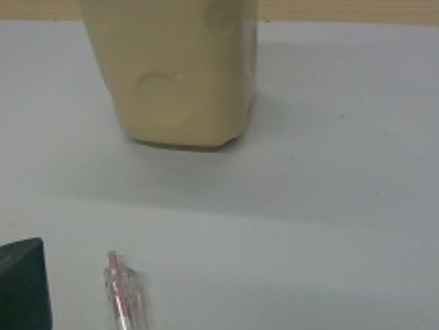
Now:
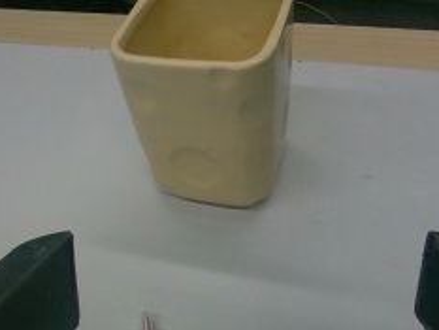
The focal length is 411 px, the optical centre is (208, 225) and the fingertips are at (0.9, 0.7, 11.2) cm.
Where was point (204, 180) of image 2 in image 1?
[172, 114]
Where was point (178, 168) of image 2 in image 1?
[144, 102]
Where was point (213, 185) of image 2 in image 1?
[182, 120]
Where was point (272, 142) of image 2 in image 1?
[241, 68]
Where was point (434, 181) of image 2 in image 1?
[409, 119]
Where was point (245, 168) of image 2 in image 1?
[215, 95]
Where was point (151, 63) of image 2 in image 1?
out of view
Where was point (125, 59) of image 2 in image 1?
out of view
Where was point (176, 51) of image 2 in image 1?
out of view
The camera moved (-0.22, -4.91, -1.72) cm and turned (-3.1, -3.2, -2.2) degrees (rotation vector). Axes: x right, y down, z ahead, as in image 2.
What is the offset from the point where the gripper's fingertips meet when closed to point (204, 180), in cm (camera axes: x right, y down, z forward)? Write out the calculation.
Match in image 1: (172, 114)
Lens distortion: small
With the camera's turn undone = (172, 114) rotated by (3.1, 3.2, 2.2) degrees = (199, 89)
Parallax in y = 89 - 180 = -91 px
Pixels from centre = 89 - 225 = -136 px
Depth = (focal length * move down - pixels from centre * move ahead) / parallax = (411 * (-4.91) - (-136) * (-1.72)) / (-91) = (-2018.01 - 233.92) / (-91) = -2251.93 / (-91) = 24.7 cm
Right of the camera = (x - centre x) * depth / focal length = (204 - 208) * 24.7 / 411 = -0.2 cm
Down from the camera = (y - centre y) * depth / focal length = (180 - 225) * 24.7 / 411 = -2.7 cm
From the fingertips = (right, down, depth) - fingertips = (-0.2, -2.7, 24.7) - (0.9, 0.7, 11.2) = (-1.1, -3.4, 13.5) cm
Would the fingertips close on that exact spot? no
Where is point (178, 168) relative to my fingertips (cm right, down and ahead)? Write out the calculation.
Match in image 1: (144, 102)
Lens distortion: small
With the camera's turn undone = (144, 102) rotated by (3.1, 3.2, 2.2) degrees = (172, 76)
Parallax in y = 76 - 168 = -92 px
Pixels from centre = 76 - 225 = -149 px
Depth = (focal length * move down - pixels from centre * move ahead) / parallax = (411 * (-4.91) - (-149) * (-1.72)) / (-92) = (-2018.01 - 256.28) / (-92) = -2274.29 / (-92) = 24.7 cm
Right of the camera = (x - centre x) * depth / focal length = (178 - 208) * 24.7 / 411 = -1.8 cm
Down from the camera = (y - centre y) * depth / focal length = (168 - 225) * 24.7 / 411 = -3.4 cm
From the fingertips = (right, down, depth) - fingertips = (-1.8, -3.4, 24.7) - (0.9, 0.7, 11.2) = (-2.7, -4.1, 13.5) cm
Would the fingertips close on that exact spot? no
